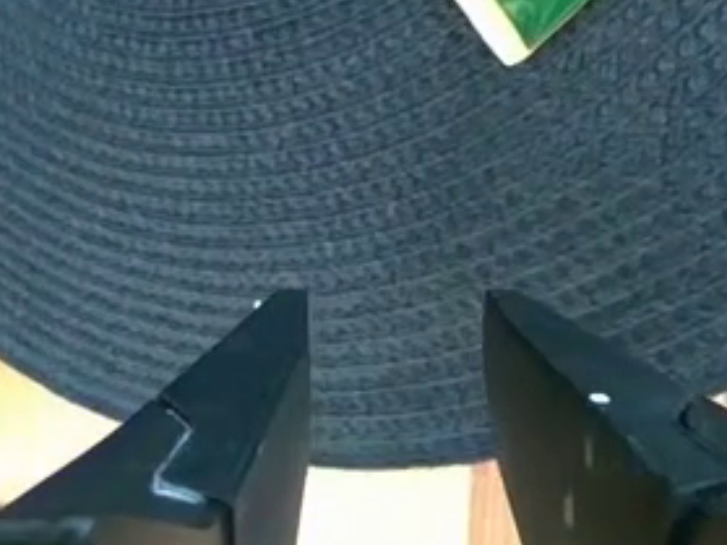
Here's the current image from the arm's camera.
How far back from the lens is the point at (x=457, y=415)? About 16.4 centimetres.
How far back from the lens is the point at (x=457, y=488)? About 17.1 centimetres.
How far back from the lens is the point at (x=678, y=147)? About 13.6 centimetres.
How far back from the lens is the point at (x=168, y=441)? About 6.7 centimetres.
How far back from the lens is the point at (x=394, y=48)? About 15.2 centimetres.
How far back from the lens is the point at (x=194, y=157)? About 17.7 centimetres.
